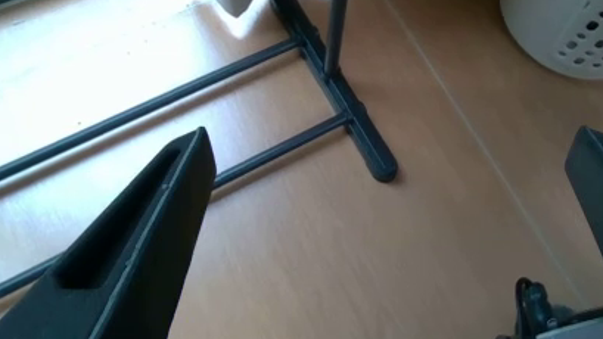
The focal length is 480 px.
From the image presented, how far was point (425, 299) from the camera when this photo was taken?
0.594m

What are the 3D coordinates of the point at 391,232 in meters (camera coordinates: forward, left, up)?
(0.626, -0.120, -0.082)

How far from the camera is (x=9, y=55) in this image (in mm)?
696

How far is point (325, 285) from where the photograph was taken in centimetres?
60.1

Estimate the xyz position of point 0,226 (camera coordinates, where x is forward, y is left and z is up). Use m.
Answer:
(0.619, 0.356, -0.068)

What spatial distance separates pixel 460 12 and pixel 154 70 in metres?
0.463

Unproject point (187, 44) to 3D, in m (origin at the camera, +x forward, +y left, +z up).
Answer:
(0.682, 0.153, 0.172)

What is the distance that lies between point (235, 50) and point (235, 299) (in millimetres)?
331

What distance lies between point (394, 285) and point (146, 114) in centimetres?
38.0

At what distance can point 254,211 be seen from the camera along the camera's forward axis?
2.086 ft

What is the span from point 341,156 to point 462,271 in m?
0.221

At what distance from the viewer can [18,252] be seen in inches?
23.91

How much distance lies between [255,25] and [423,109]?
267mm

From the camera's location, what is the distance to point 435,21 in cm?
72.3

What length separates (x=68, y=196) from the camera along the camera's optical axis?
0.626 metres

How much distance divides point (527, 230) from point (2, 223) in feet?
2.175

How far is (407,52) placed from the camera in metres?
0.709

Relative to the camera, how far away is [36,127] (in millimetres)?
651
